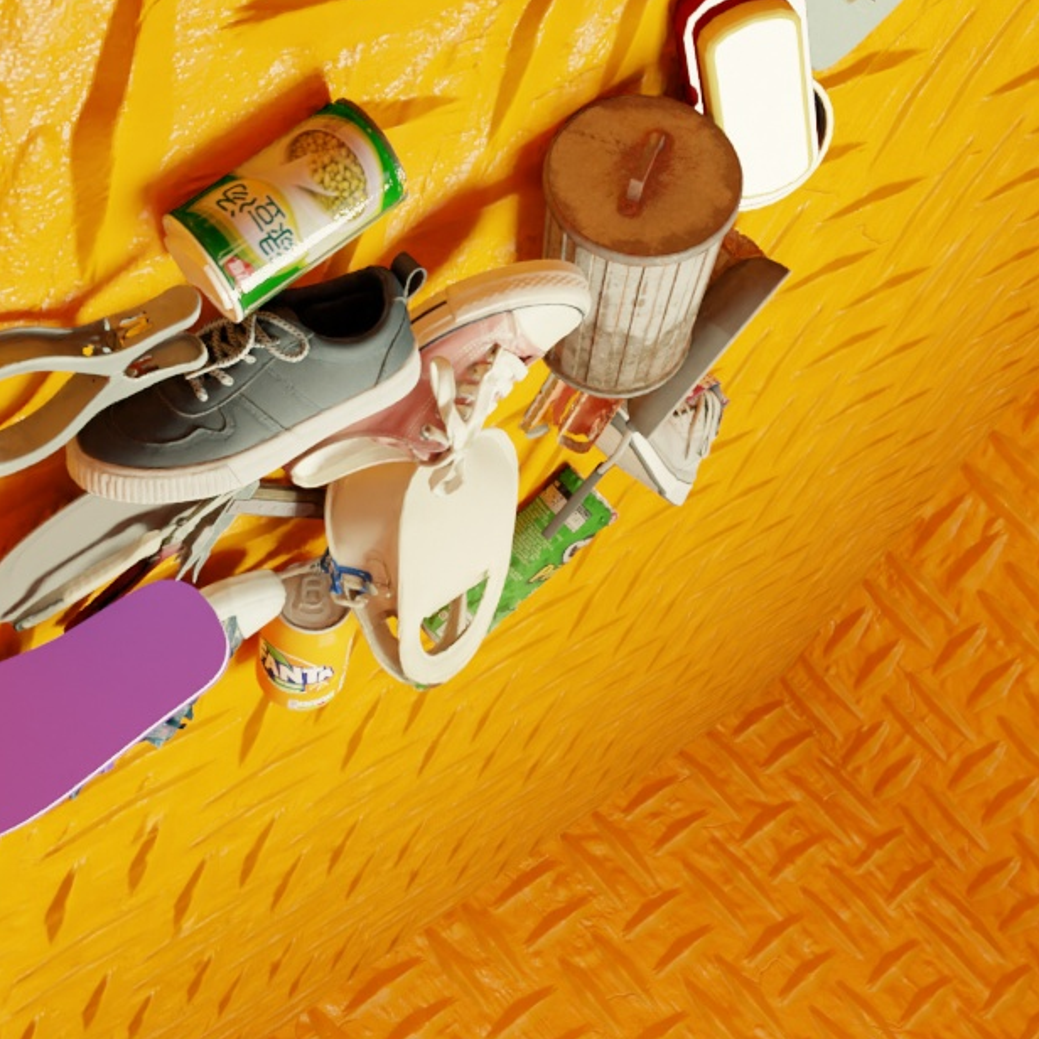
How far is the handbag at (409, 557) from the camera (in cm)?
120.5
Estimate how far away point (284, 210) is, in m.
0.795
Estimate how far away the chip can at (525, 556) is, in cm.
155.3
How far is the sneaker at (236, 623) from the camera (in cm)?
116.3
